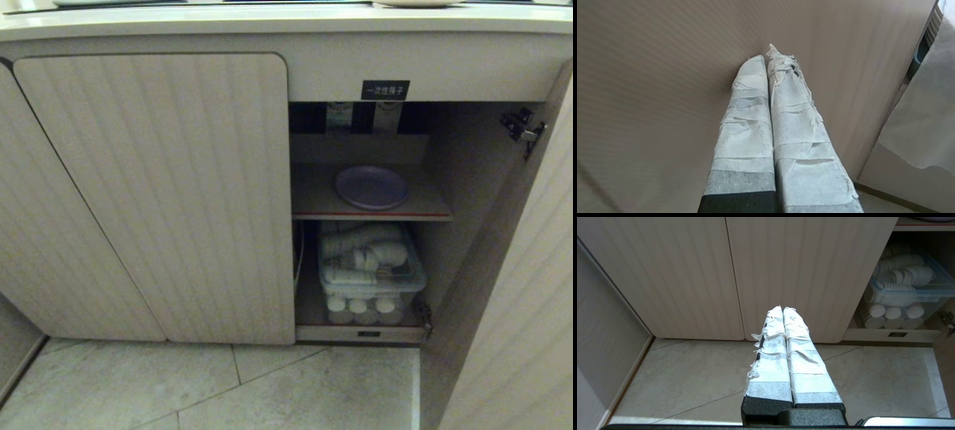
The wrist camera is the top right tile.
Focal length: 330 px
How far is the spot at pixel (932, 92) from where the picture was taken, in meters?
0.534 m
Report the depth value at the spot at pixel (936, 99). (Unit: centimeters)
53.9 cm
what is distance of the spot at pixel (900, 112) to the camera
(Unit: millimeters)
584 mm
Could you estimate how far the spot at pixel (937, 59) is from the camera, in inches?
19.7 in
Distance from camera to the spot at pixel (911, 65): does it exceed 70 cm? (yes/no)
No
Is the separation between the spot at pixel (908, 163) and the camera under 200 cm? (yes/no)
Yes
